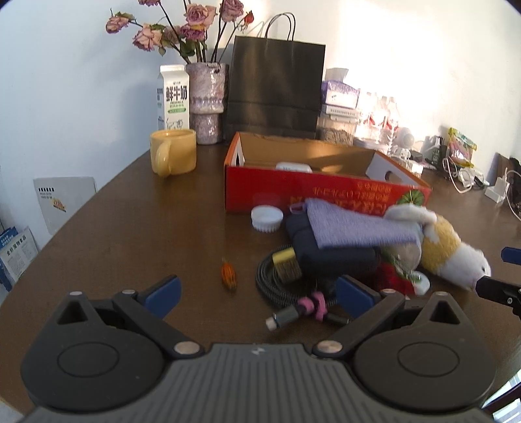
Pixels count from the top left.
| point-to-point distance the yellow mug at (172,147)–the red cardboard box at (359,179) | 33 cm |
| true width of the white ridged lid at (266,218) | 4 cm |
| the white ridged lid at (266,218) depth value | 31 cm |
